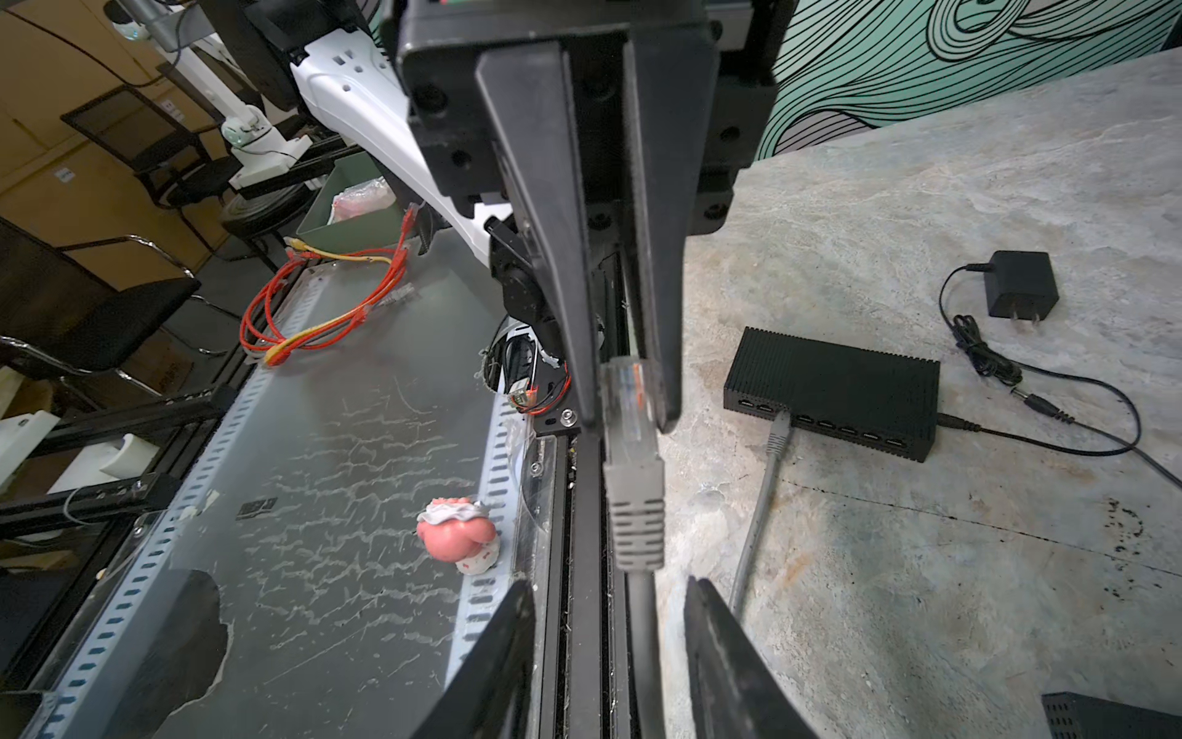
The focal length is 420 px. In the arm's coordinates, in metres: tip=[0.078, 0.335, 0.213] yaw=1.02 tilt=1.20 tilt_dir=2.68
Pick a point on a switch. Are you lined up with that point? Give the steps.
Switch: pixel (832, 384)
Where the gripper would land if it went straight down: (682, 694)
Error right in the image ~ 0.136 m
Error up in the image ~ 0.169 m
Image right, in the arm's axes = (cos(yaw), sin(yaw)) = (cos(1.02), sin(1.02)) = (0.523, 0.852)
Image up, in the arm's axes = (-sin(yaw), cos(yaw)) = (-0.852, 0.523)
Move = error right * image right + error up * image up = 0.136 * (0.523, 0.852) + 0.169 * (-0.852, 0.523) = (-0.073, 0.204) m
Goal = tip + move = (0.078, 0.335) + (-0.073, 0.204) = (0.005, 0.539) m
Distance to move = sqrt((-0.073)**2 + 0.204**2) = 0.217 m
Lined up (within 0.02 m)? 0.217 >= 0.02, so no
